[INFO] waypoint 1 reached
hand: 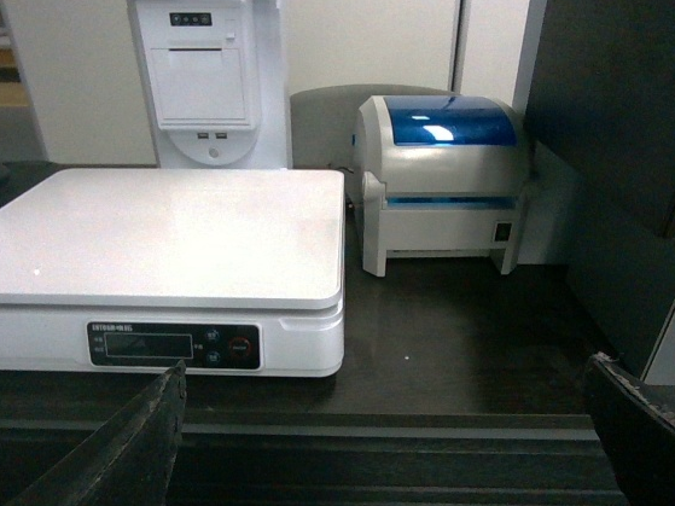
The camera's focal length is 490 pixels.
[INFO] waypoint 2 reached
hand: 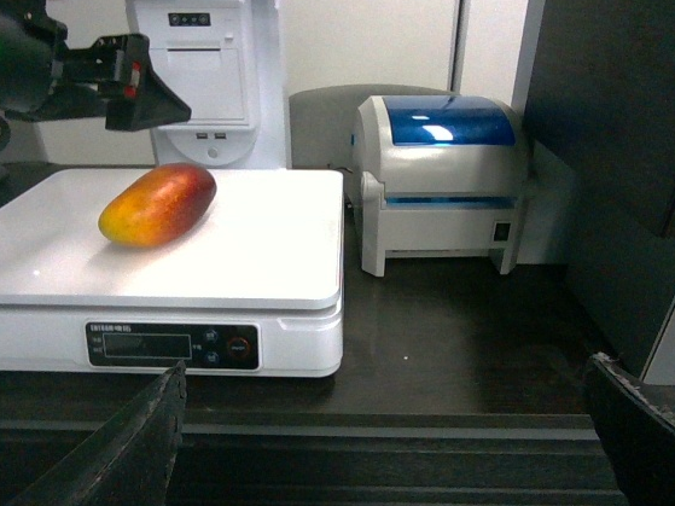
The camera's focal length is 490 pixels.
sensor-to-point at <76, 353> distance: 36.8 cm
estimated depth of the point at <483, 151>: 48.6 cm
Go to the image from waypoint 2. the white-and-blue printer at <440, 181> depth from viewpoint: 49.2 cm
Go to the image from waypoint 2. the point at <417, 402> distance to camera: 38.1 cm
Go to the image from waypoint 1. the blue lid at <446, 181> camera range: 49.2 cm
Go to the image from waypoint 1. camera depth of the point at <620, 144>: 32.3 cm
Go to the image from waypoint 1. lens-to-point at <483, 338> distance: 45.3 cm
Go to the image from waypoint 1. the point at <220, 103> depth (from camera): 59.6 cm
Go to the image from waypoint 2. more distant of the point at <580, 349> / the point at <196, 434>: the point at <580, 349>
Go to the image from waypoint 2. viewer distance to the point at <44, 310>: 36.0 cm
